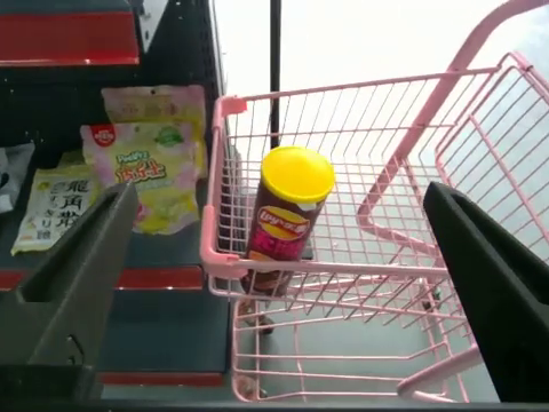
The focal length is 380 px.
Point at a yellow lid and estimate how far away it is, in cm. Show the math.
Pixel: (299, 176)
Edges: (262, 175), (333, 175)
Size in pixels = 333 - 262 = 71 px
Actual size: about 6.4 cm
Distance from the camera = focal length * actual size / size in pixels = 380 * 6.4 / 71 = 34.3 cm
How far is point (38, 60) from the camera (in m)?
0.313
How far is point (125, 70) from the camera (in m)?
0.662
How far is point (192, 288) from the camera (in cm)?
64.1
